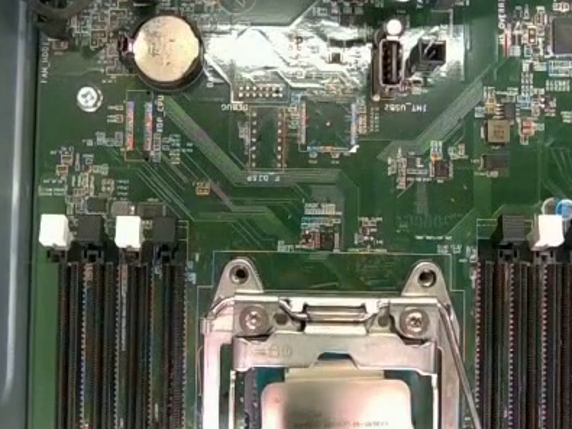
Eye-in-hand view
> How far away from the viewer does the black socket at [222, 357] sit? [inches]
around 6.6 inches
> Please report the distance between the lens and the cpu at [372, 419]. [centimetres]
around 16.2 centimetres
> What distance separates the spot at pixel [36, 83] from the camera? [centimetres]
around 17.3 centimetres
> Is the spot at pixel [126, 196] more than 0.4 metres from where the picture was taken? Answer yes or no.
no
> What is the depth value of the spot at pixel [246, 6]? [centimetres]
around 17.5 centimetres
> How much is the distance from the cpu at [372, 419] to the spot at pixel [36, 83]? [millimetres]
around 140 millimetres
